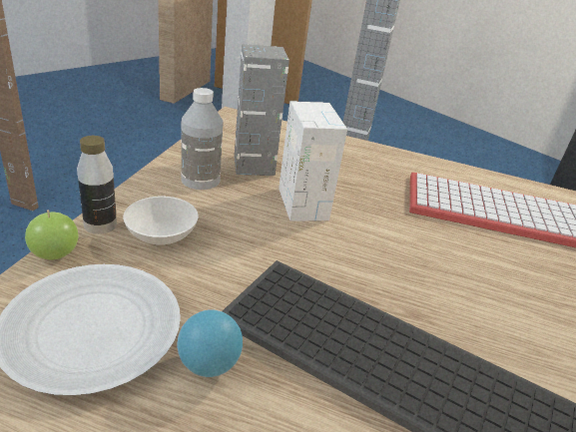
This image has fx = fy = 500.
* **closest between the bottle seen at (96,187) and the keyboard seen at (521,216):** The bottle.
* **the surface at (268,72) depth:** 787 millimeters.
* **depth order the surface at (9,201) vs the surface at (266,169) - farther:** The surface at (9,201).
* **the box seen at (260,109) distance from lens:** 820 millimeters.
* **the surface at (32,241) z distance from camera:** 607 millimeters.
* **the surface at (9,255) distance from lens:** 1858 millimeters.
* **the surface at (60,271) range from camera:** 601 millimeters.
